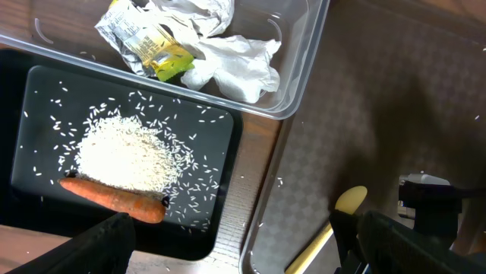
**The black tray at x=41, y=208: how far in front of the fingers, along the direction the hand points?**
Around 0.162m to go.

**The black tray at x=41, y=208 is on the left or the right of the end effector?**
left

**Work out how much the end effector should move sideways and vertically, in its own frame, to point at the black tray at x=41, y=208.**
Move the gripper 0.253m left and 0.142m down.

